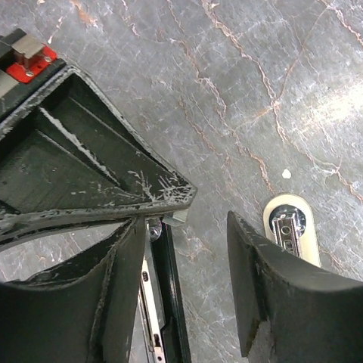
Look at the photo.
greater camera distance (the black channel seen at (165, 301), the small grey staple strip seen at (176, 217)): black channel
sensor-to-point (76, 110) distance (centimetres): 12.9
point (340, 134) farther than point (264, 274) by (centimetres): 14.1
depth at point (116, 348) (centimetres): 8.8
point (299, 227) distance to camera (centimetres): 21.8
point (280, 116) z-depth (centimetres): 23.3
